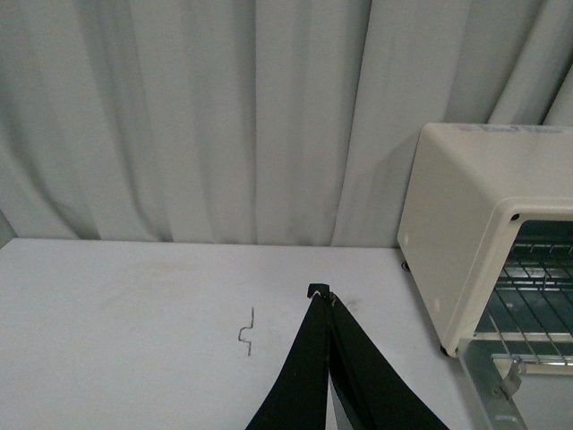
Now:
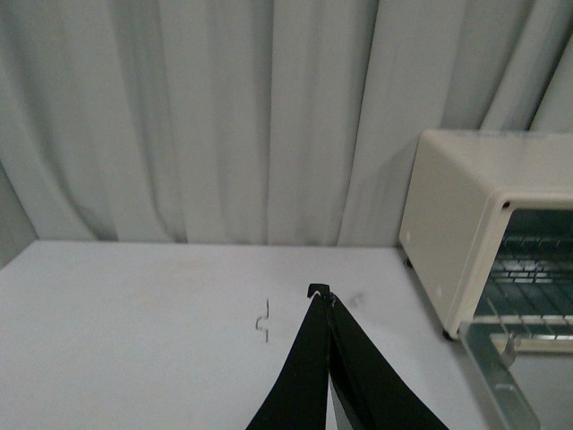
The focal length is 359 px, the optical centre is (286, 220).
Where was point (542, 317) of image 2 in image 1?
[547, 334]
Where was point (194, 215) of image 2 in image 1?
[178, 213]
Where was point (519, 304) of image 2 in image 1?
[523, 318]
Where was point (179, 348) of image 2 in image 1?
[156, 362]
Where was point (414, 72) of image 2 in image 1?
[415, 59]
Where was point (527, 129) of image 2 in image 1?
[541, 122]
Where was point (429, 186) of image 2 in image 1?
[429, 187]
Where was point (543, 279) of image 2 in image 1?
[551, 289]
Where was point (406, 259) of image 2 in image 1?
[404, 262]
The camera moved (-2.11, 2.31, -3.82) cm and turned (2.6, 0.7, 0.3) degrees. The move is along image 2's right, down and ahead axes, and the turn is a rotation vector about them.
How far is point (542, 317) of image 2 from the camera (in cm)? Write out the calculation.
Same point in image 1: (547, 334)
Lens distortion: small
Corrected for the turn = (547, 334) rotated by (-2.6, -0.7, -0.3) degrees = (545, 350)
Parallax in y = 350 - 317 = 33 px
Pixels from centre = 350 - 220 = 130 px
Depth = (focal length * move down - pixels from centre * move ahead) / parallax = (359 * 2.31 - 130 * (-3.82)) / 33 = (829.29 - (-496.6)) / 33 = 1325.89 / 33 = 40.2 cm
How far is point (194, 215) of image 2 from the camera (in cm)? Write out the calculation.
Same point in image 1: (178, 213)
Lens distortion: small
Corrected for the turn = (178, 213) rotated by (-2.6, -0.7, -0.3) degrees = (173, 230)
Parallax in x = 173 - 194 = -21 px
Pixels from centre = 173 - 286 = -113 px
Depth = (focal length * move right - pixels from centre * move ahead) / parallax = (359 * (-2.11) - (-113) * (-3.82)) / (-21) = (-757.49 - 431.66) / (-21) = -1189.15 / (-21) = 56.6 cm
